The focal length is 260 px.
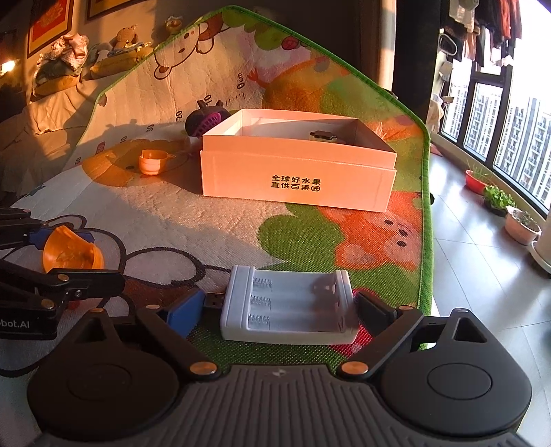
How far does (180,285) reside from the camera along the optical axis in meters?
0.164

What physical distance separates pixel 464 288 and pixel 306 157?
3.392 feet

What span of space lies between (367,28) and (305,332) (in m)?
0.968

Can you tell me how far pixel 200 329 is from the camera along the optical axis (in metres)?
0.127

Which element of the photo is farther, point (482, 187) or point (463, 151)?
point (463, 151)

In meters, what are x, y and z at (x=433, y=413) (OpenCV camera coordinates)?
(0.032, 0.037, 0.035)

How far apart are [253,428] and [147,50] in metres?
1.533

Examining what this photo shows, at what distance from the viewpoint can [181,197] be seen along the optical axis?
264mm

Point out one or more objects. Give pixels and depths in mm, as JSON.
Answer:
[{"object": "white battery charger", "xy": [286, 309], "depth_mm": 127}]

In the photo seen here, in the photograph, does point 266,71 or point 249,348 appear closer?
point 249,348

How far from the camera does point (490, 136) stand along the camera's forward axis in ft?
6.142

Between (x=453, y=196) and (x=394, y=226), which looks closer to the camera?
(x=394, y=226)

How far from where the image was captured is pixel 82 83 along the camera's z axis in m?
1.024

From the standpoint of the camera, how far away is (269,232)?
22.1 cm

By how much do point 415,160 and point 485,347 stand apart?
40.1 centimetres

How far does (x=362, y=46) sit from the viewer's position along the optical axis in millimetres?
734

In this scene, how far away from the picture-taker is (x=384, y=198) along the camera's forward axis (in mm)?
248

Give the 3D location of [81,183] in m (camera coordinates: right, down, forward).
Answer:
(-0.286, -0.071, 0.284)
